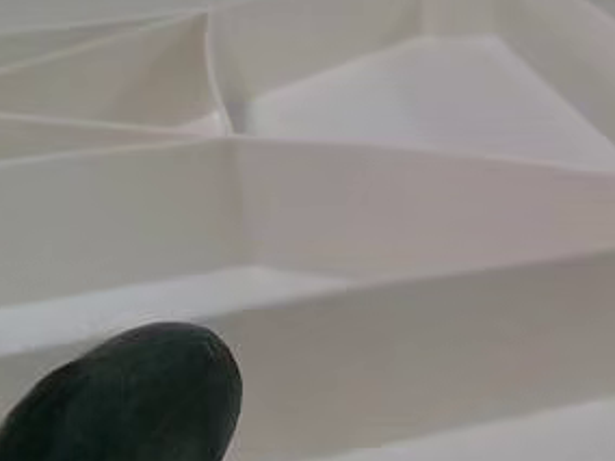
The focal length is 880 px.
Q1. How much distance separates the camera from the spot at pixel (447, 16)? Use centimeters. A rough figure will do. Format: JSON
A1. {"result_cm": 34}

Q2. The spot at pixel (503, 295) further away than the spot at pixel (349, 72)? Format: JSON
A2. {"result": false}

Q3. How far away from the viewer does the spot at pixel (380, 425) sit? Use centimeters. A rough figure will do. Format: JSON
A3. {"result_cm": 14}

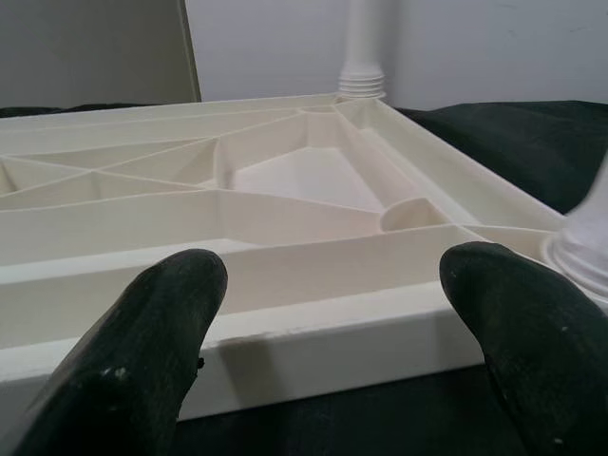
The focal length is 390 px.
Q4. How much distance separates the camera from the spot at pixel (202, 31)? Use centimeters. A rough figure will do. Format: JSON
A4. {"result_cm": 45}

Q5. The spot at pixel (150, 311) further away than the spot at pixel (408, 98)? Format: JSON
A5. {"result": false}

Q6. How far away from the viewer does the spot at pixel (561, 260) sit? Use centimeters. A rough figure will do. Format: JSON
A6. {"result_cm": 14}

